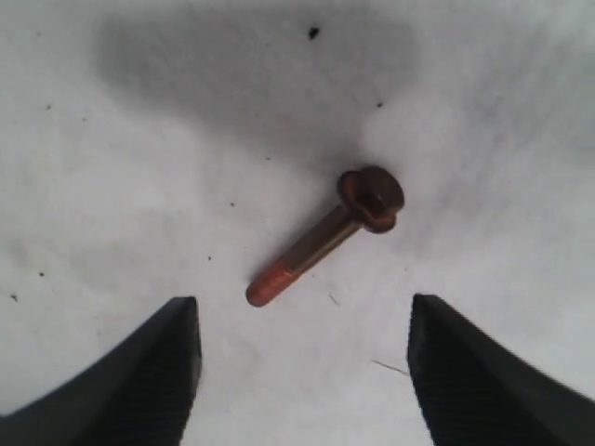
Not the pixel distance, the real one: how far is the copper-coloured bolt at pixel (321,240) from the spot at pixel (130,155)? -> about 6.9 centimetres
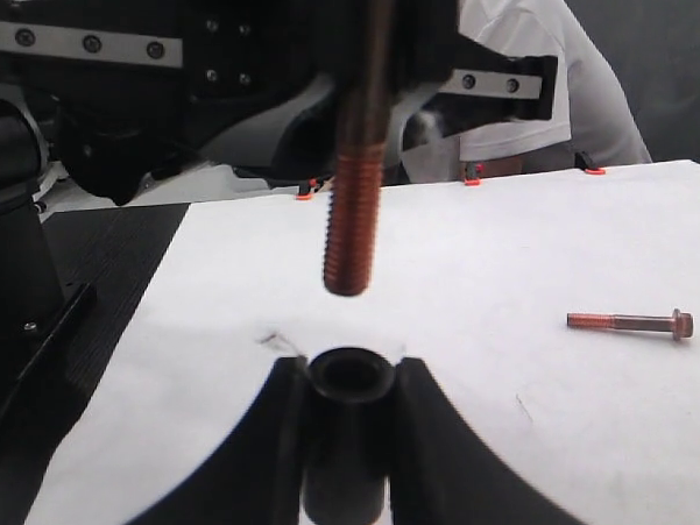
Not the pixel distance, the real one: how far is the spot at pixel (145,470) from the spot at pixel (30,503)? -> about 5.1 centimetres
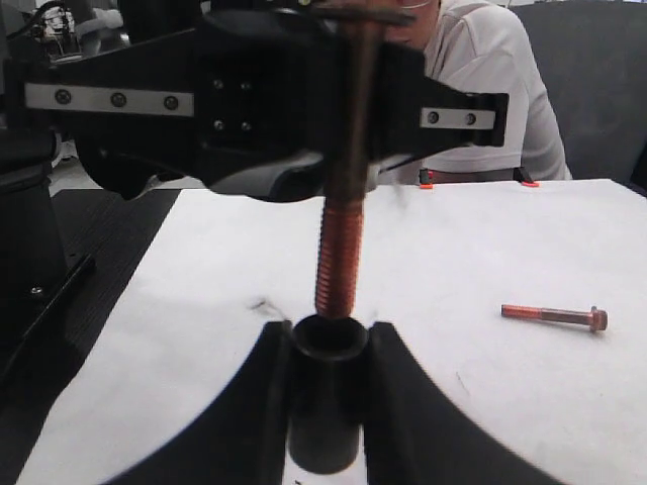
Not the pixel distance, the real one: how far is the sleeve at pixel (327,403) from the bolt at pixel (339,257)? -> about 3.0 centimetres
